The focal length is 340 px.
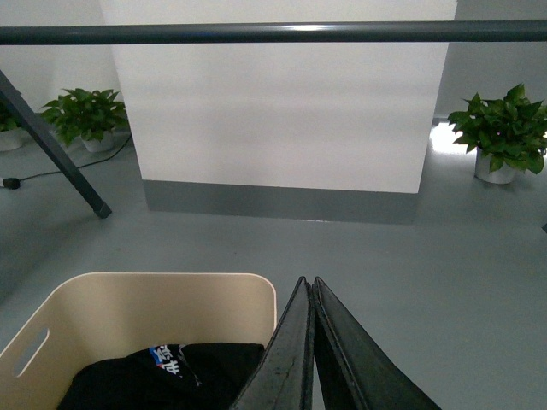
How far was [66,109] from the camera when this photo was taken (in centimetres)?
157.9

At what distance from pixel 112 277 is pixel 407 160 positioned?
0.810 metres

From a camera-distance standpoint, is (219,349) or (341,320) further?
(219,349)

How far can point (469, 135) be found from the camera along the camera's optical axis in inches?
49.98

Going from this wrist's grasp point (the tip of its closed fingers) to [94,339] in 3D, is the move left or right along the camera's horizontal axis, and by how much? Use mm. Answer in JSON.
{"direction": "left", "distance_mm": 327}

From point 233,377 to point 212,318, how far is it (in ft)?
0.354

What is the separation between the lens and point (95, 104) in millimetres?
1588

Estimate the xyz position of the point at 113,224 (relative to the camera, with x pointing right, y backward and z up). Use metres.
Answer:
(-0.534, -1.128, -0.050)

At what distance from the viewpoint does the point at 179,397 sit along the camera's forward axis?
0.558 meters

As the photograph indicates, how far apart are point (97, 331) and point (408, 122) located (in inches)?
34.20

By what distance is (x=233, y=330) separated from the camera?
63.1cm

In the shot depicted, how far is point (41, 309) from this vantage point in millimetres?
508

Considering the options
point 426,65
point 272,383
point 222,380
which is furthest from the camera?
point 426,65

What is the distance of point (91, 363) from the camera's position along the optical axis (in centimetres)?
60.3

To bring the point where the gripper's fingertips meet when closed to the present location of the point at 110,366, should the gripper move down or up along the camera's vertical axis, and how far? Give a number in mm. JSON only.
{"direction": "down", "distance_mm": 253}

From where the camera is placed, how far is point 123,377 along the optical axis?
576 mm

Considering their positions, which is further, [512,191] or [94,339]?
[512,191]

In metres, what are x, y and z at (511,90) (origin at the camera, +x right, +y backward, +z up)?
(0.885, -1.254, 0.441)

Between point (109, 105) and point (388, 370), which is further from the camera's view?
point (109, 105)

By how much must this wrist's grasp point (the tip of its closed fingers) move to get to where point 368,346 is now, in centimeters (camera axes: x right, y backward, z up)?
(1.2, 2.9, -0.6)

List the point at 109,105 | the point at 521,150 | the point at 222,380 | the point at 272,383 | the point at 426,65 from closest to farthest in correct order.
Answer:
the point at 272,383
the point at 222,380
the point at 426,65
the point at 521,150
the point at 109,105

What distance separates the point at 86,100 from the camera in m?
1.566

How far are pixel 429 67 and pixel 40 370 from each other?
0.996 metres

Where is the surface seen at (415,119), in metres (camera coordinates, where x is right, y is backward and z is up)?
(0.379, -0.904, 0.241)

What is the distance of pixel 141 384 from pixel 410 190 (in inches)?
33.86

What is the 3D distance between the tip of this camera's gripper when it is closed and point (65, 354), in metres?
0.612

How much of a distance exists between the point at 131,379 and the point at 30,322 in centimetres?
18.7
